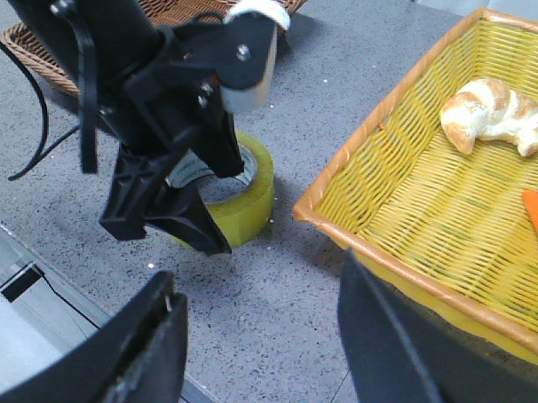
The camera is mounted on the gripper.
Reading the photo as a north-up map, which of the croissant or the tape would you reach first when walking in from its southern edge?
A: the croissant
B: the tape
B: the tape
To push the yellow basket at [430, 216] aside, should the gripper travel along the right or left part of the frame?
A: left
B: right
B: right
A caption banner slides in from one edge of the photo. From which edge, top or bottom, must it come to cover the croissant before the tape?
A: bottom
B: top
B: top
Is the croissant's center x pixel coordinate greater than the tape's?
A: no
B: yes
B: yes
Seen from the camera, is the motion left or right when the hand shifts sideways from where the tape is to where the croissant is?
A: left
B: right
B: right
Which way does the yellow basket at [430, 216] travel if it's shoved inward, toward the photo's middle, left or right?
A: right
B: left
B: left
